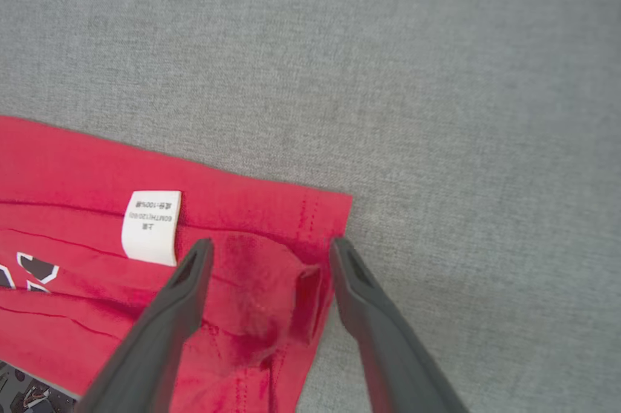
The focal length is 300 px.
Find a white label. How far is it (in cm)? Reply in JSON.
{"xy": [152, 226], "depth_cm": 12.1}
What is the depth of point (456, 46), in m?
0.10
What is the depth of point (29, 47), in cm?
14.7
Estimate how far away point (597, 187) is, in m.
0.09
